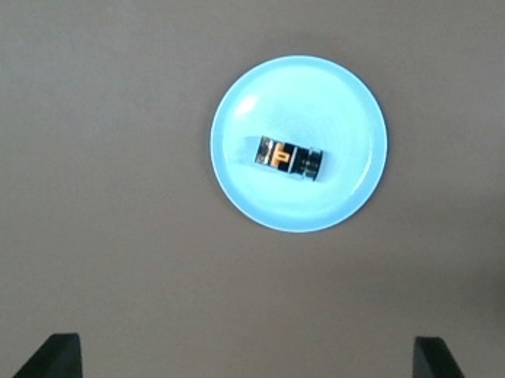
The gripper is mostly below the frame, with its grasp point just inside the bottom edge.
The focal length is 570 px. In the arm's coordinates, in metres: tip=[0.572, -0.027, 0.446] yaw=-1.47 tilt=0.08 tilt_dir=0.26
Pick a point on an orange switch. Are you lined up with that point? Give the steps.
Orange switch: pixel (291, 156)
Spot straight below the gripper: (280, 209)
Offset right in the picture ~ 0.014 m
Offset up in the picture ~ 0.058 m
Picture right, in the arm's axes = (cos(yaw), sin(yaw)) = (cos(-1.47), sin(-1.47)) = (0.101, -0.995)
Picture up, in the arm's axes = (-sin(yaw), cos(yaw)) = (0.995, 0.101)
Move = offset right * picture right + offset up * picture up = 0.014 * (0.101, -0.995) + 0.058 * (0.995, 0.101) = (0.059, -0.008) m
Goal = tip + move = (0.572, -0.027) + (0.059, -0.008) = (0.631, -0.035) m
Length of the move = sqrt(0.059**2 + (-0.008)**2) = 0.060 m
Lined up (within 0.02 m)? 0.060 >= 0.02, so no
